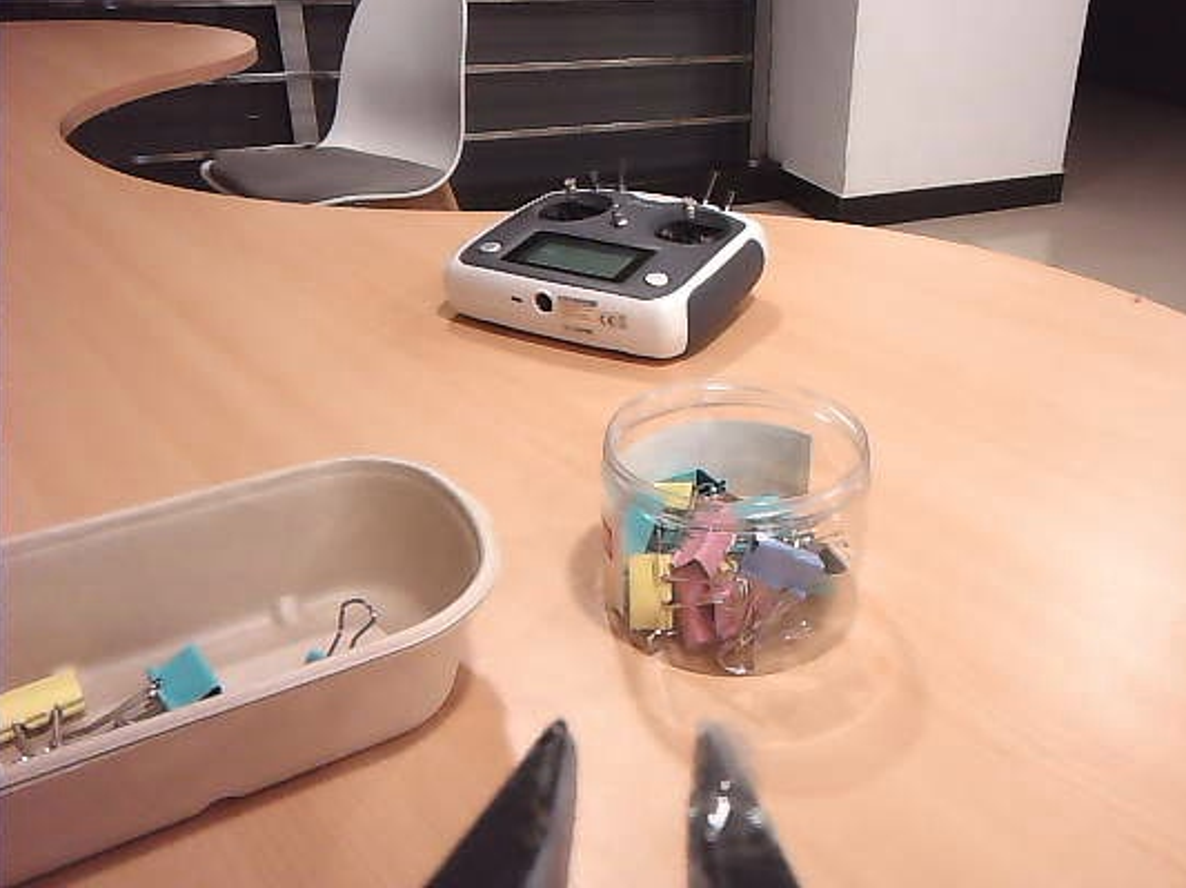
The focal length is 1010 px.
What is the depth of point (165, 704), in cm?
31.3
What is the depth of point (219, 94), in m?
3.017
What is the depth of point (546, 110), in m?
3.422
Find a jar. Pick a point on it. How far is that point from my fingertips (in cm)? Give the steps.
Where the fingertips would meet: at (626, 744), depth: about 9.6 cm
Jar: at (686, 588), depth: about 34.4 cm
Forward = object depth - fingertip depth = 34.4 - 9.6 = 24.8 cm
Right of the fingertips: about -0.3 cm
Down from the fingertips: about 4.4 cm
Straight-line distance = sqrt(forward^2 + right^2 + down^2) = sqrt(24.8^2 + (-0.3)^2 + 4.4^2) = 25.2 cm
